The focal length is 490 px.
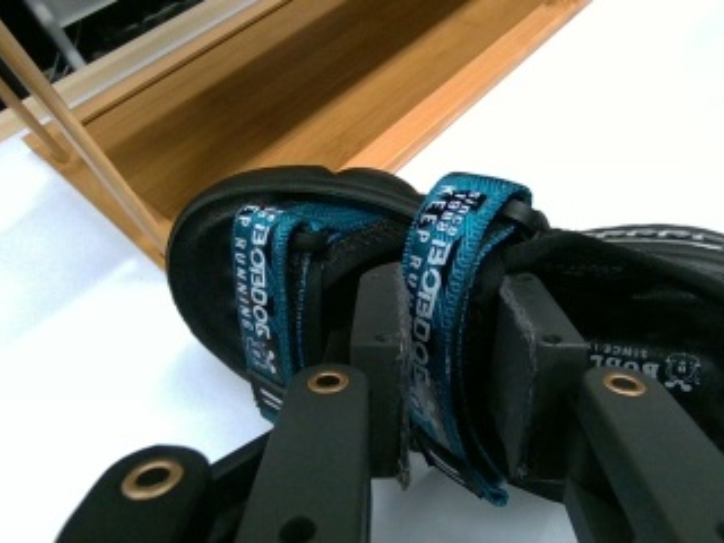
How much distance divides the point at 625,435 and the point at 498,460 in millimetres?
53

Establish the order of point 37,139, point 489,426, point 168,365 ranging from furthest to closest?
point 37,139 > point 168,365 > point 489,426

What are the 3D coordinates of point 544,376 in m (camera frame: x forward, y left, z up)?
(0.073, -0.028, -0.016)

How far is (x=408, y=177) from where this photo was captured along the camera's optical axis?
0.264m

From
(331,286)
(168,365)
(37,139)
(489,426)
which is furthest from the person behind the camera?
(37,139)

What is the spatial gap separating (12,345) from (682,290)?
0.928ft

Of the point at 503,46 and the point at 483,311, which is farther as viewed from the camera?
the point at 503,46

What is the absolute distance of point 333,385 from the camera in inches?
2.82

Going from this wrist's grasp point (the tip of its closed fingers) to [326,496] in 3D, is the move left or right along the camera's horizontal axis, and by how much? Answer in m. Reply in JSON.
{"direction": "left", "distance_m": 0.023}

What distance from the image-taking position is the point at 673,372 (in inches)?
3.72

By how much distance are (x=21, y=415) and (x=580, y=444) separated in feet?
0.792

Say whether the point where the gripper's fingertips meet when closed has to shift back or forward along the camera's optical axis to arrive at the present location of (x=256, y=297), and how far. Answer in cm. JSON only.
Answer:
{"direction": "forward", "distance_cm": 2.3}

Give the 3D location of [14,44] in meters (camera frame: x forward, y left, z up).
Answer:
(0.163, 0.109, 0.072)

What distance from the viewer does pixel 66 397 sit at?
0.227 meters

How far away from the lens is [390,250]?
12.0 centimetres

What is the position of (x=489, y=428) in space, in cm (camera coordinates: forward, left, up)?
(10.3, -2.8, -3.4)

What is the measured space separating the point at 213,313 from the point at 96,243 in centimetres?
14.9

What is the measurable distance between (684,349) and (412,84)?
25.3 centimetres

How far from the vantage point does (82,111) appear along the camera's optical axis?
0.354 metres

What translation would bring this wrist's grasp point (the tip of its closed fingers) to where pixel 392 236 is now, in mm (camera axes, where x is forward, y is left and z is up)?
(6, 12, 16)

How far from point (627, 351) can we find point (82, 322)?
24.5 centimetres

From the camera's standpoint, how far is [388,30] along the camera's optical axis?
0.352m

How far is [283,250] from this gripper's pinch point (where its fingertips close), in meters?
0.042

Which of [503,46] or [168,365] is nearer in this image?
[168,365]

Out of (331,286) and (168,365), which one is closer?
(331,286)

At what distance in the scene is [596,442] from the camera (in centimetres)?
6.4

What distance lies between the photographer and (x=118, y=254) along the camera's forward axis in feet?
0.900
